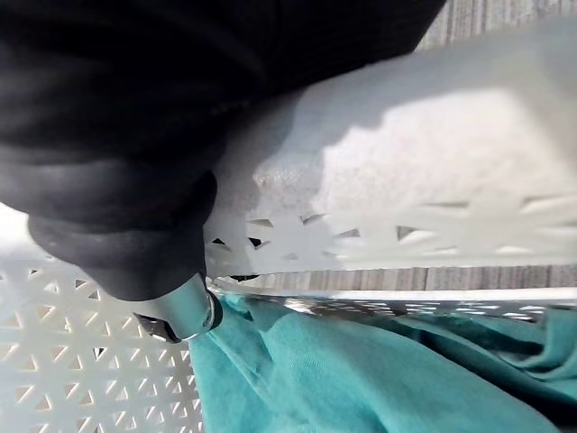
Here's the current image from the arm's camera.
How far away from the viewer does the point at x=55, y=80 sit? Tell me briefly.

Somewhere near 36 mm.

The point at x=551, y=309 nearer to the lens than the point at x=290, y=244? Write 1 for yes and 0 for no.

0

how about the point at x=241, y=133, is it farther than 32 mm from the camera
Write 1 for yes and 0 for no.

1

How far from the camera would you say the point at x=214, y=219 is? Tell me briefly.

It's 77 mm away.

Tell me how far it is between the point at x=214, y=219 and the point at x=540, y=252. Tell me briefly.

Around 83 mm, point to point.

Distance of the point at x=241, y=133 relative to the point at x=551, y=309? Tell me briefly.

Roughly 133 mm in a straight line.

